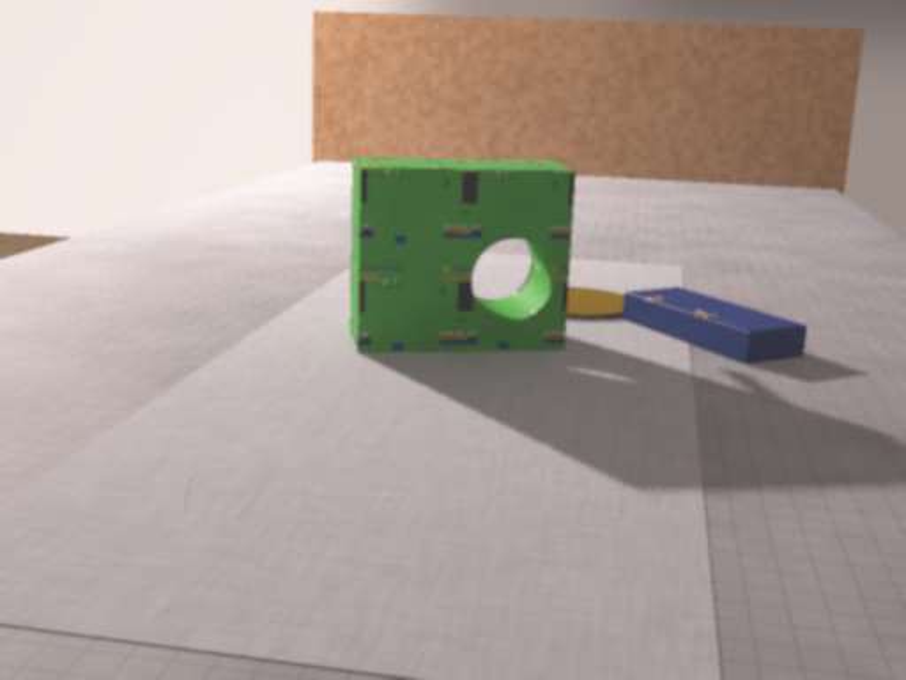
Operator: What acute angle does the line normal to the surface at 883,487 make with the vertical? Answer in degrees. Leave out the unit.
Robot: 0
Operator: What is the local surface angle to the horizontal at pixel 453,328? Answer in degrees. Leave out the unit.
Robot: 90
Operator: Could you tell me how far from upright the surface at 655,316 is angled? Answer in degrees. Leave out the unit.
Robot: 0
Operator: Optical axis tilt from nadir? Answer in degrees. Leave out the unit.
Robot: 75
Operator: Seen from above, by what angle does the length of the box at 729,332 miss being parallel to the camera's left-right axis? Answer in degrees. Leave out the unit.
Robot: 61
